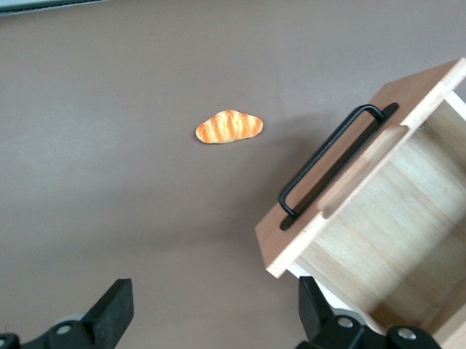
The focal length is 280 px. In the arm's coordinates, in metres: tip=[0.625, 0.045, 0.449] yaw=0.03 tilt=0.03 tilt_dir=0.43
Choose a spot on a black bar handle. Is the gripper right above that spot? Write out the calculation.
Black bar handle: at (381, 116)
Spot straight below the gripper: (222, 170)
Gap right in the image ≈ 0.193 m
Gap up in the image ≈ 0.097 m
Image right, in the arm's axes = (cos(yaw), sin(yaw)) = (cos(0.03), sin(0.03)) = (1.000, 0.030)
Image up, in the arm's axes = (-sin(yaw), cos(yaw)) = (-0.030, 1.000)
Move = gap right × image right + gap up × image up = 0.193 × (1.000, 0.030) + 0.097 × (-0.030, 1.000) = (0.190, 0.103) m
New position = tip + move = (0.625, 0.045) + (0.190, 0.103) = (0.815, 0.148) m
Distance to move = √(0.190² + 0.103²) = 0.216 m
Lined up (within 0.02 m)? 0.216 ≥ 0.02, so no
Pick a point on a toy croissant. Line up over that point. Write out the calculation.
Toy croissant: at (230, 125)
Spot straight below the gripper: (222, 170)
Gap right in the image ≈ 0.018 m
Gap up in the image ≈ 0.096 m
Image right, in the arm's axes = (cos(yaw), sin(yaw)) = (cos(0.03), sin(0.03)) = (1.000, 0.030)
Image up, in the arm's axes = (-sin(yaw), cos(yaw)) = (-0.030, 1.000)
Move = gap right × image right + gap up × image up = 0.018 × (1.000, 0.030) + 0.096 × (-0.030, 1.000) = (0.015, 0.097) m
New position = tip + move = (0.625, 0.045) + (0.015, 0.097) = (0.640, 0.142) m
Distance to move = √(0.015² + 0.097²) = 0.098 m
Lined up to begin with (within 0.02 m)? 0.098 ≥ 0.02, so no
